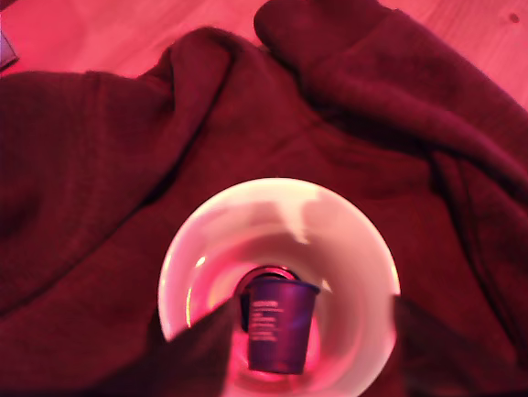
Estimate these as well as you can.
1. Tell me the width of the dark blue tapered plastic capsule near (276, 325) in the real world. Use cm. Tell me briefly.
About 2.7 centimeters.
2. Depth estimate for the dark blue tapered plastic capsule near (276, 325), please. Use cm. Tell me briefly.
About 17.2 centimeters from the camera.
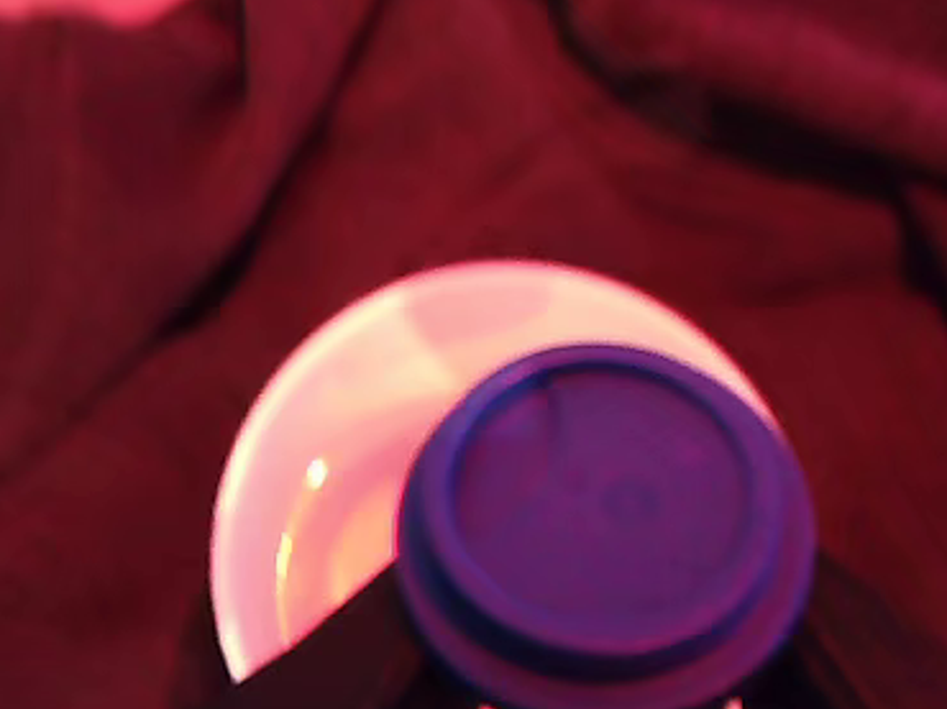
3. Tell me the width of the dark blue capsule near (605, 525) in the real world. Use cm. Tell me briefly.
About 3.1 centimeters.
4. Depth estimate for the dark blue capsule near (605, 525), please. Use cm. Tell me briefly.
About 8.9 centimeters from the camera.
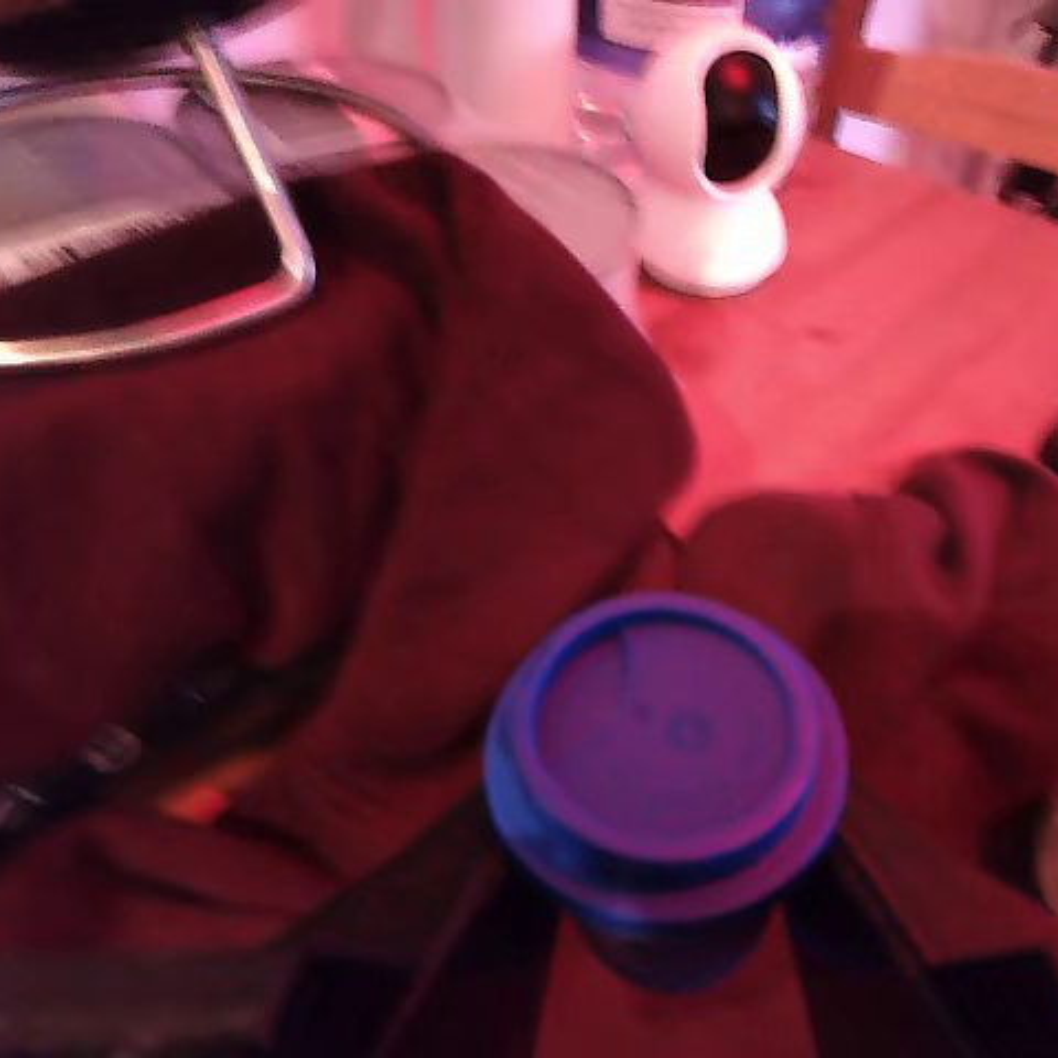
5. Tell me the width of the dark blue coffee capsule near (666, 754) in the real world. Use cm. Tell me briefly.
About 3.2 centimeters.
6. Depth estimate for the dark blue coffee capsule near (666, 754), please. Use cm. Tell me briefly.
About 9.0 centimeters from the camera.
